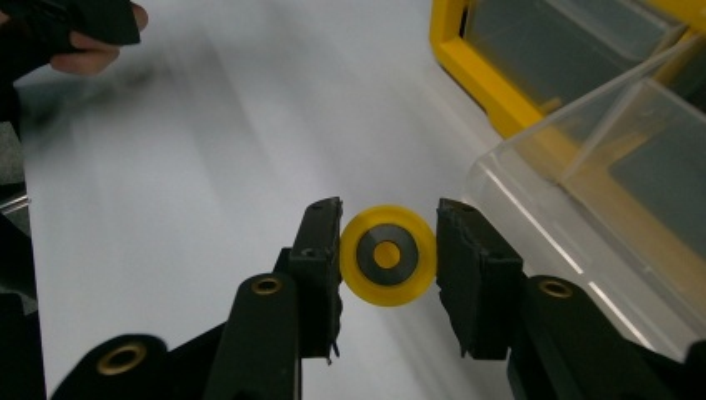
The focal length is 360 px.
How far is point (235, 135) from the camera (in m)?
0.265
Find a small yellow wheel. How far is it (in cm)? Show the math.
Position in the image: (388, 240)
Edge pixels: (387, 205), (387, 305)
Size in the image = 305 - 205 = 100 px
Physical size ≈ 2.5 cm
Distance = focal length * physical size / size in the image = 360 * 2.5 / 100 = 9.0 cm
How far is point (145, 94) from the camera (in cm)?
29.3
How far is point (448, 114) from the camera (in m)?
0.256
